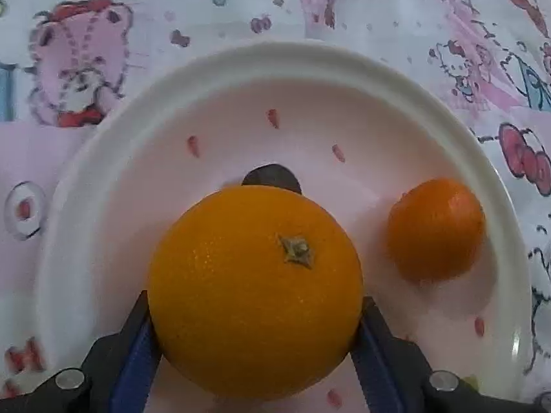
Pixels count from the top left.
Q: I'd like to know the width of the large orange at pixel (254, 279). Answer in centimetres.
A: 5.5 centimetres
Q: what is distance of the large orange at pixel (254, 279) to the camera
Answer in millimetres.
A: 88 millimetres
